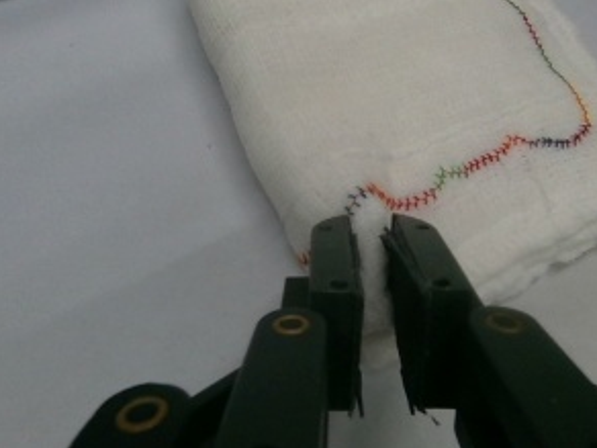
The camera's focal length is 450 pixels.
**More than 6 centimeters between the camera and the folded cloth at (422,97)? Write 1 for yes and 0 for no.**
1

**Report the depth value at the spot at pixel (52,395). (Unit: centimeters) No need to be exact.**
Somewhere near 10 centimeters.

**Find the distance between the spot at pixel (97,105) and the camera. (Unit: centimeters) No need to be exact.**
Looks like 13 centimeters.

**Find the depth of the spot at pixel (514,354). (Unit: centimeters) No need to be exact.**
6 centimeters, roughly.

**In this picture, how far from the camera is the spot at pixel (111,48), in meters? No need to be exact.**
That's 0.14 meters.

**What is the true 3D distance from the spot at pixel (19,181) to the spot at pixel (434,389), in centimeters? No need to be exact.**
Close to 11 centimeters.

